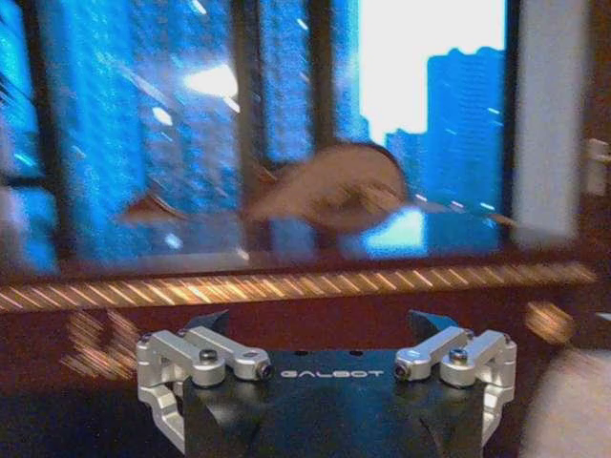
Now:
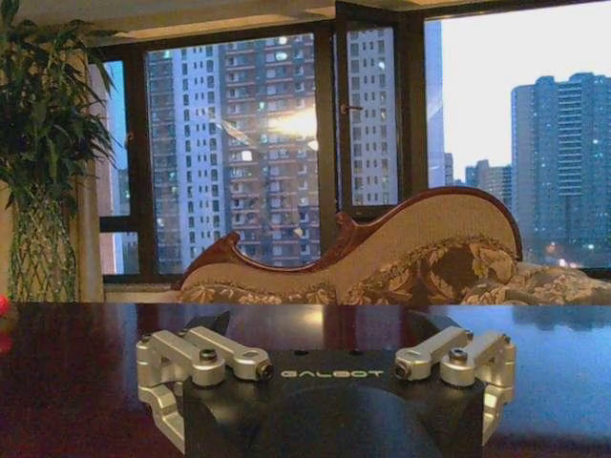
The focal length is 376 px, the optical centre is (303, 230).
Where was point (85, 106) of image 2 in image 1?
out of view
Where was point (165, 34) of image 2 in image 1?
out of view
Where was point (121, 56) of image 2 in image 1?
out of view
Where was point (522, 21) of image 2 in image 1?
out of view
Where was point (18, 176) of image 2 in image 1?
out of view
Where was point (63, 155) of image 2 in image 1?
out of view
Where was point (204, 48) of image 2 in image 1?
out of view
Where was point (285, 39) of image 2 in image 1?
out of view
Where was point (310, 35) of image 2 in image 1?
out of view
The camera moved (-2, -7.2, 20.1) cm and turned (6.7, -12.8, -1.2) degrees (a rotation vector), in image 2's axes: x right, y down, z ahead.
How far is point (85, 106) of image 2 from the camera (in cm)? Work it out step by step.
Same point in image 1: out of view, so can't triangulate
Estimated depth ≈ 200.6 cm
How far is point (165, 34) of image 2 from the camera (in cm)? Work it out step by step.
Same point in image 1: out of view, so can't triangulate
Estimated depth ≈ 253.4 cm
